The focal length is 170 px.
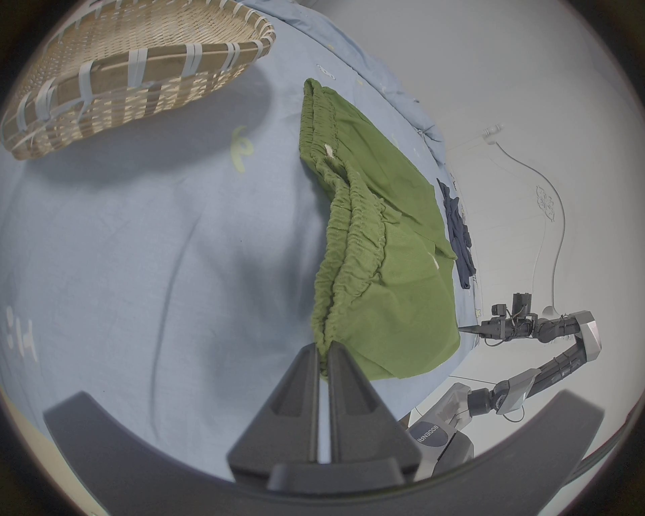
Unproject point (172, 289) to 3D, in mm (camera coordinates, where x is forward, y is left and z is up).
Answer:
(81, 88, -18)

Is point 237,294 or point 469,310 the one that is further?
point 469,310

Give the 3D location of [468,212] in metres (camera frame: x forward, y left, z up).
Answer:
(0.900, -0.949, 0.297)

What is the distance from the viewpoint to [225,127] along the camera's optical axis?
0.385 feet

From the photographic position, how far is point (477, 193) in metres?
0.86

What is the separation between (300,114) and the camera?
17.8cm

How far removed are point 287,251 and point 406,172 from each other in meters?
0.24

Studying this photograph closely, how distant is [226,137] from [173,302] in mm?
134

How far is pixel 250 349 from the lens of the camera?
0.335 feet

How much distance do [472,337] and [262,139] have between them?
103.5cm

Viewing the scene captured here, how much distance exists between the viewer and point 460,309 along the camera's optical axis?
48.3 centimetres

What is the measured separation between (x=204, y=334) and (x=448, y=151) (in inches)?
68.13

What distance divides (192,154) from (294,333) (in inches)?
6.15

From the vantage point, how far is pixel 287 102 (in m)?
0.17

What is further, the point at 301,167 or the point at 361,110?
the point at 361,110

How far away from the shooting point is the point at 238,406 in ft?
0.28

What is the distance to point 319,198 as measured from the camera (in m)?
0.17

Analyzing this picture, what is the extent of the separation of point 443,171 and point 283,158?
44.23 inches

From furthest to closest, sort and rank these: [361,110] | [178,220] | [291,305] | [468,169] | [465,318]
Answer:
[468,169] → [465,318] → [361,110] → [291,305] → [178,220]

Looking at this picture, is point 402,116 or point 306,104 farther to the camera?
point 402,116

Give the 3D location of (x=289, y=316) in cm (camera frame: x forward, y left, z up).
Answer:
(12.5, 2.5, -4.4)

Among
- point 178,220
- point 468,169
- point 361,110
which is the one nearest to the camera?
point 178,220

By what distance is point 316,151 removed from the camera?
0.16 m
